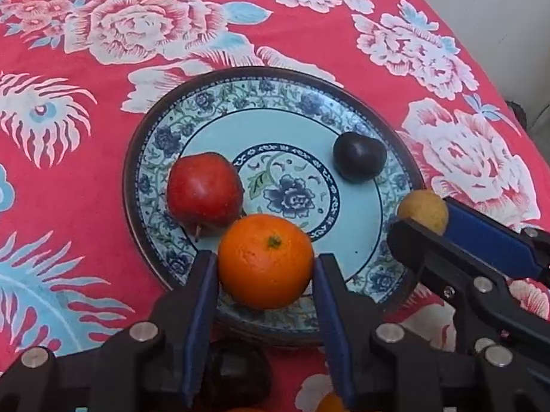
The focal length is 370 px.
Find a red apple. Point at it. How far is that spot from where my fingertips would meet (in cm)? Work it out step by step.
Where the fingertips would meet: at (260, 264), depth ≈ 13.1 cm
Red apple: at (204, 190), depth ≈ 13.6 cm
Forward = object depth - fingertip depth = 13.6 - 13.1 = 0.5 cm
Right of the fingertips ≈ -2.1 cm
Down from the fingertips ≈ -2.7 cm
Distance = √(forward² + right² + down²) = √(0.5² + (-2.1)² + (-2.7)²) = 3.5 cm
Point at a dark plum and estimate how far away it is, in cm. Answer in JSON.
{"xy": [358, 156], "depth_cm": 17.5}
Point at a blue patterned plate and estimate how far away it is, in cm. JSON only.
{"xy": [217, 125], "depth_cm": 18.6}
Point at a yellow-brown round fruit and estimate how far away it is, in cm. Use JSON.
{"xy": [423, 211], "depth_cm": 13.6}
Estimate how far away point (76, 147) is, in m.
0.163
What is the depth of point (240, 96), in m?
0.198
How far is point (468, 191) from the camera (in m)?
0.210
